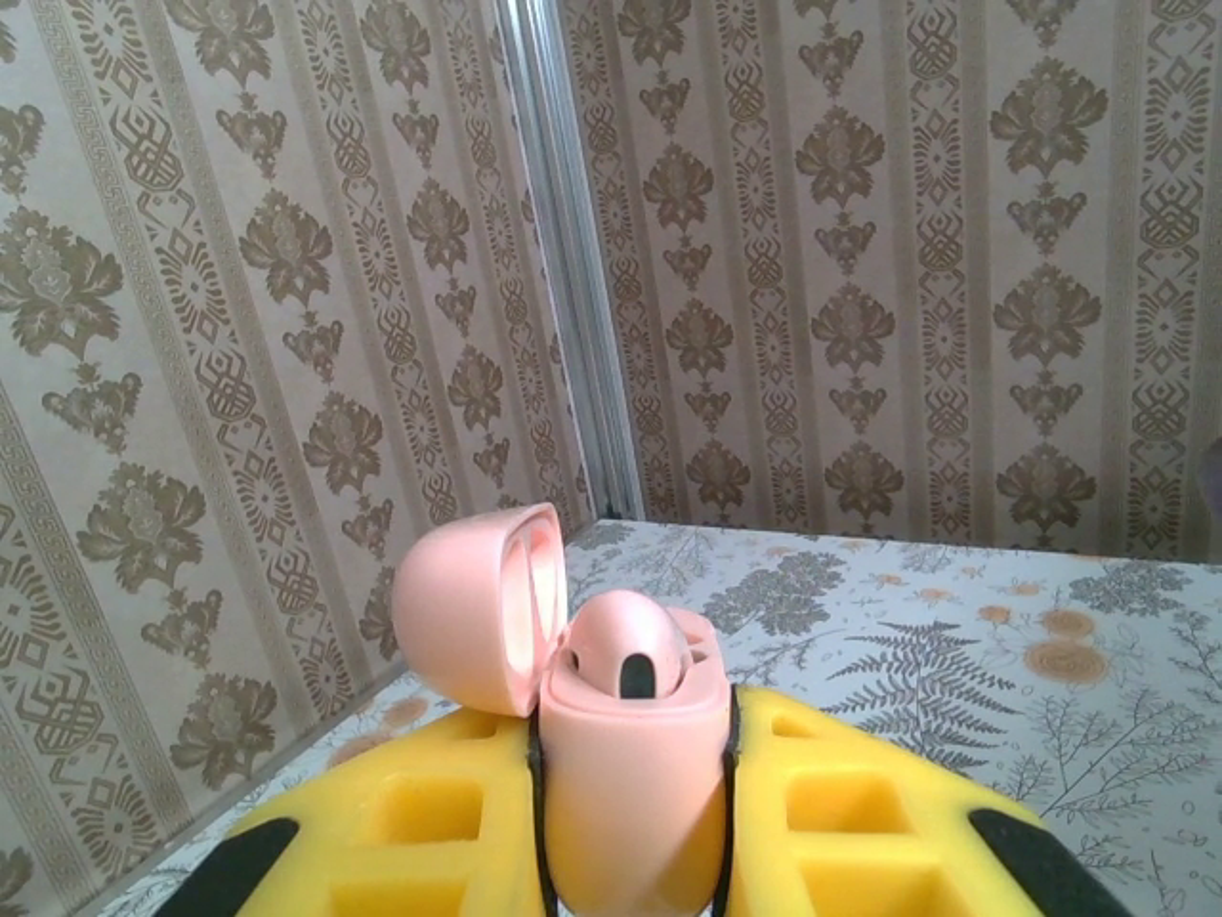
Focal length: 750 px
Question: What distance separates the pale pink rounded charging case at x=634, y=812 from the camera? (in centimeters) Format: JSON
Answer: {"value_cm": 7.2}

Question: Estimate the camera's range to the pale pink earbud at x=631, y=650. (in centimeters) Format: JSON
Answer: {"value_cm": 7.8}

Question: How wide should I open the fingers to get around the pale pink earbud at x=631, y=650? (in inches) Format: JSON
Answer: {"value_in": 0.6}

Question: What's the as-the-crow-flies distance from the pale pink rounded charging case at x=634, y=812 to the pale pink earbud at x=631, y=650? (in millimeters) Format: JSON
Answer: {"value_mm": 16}

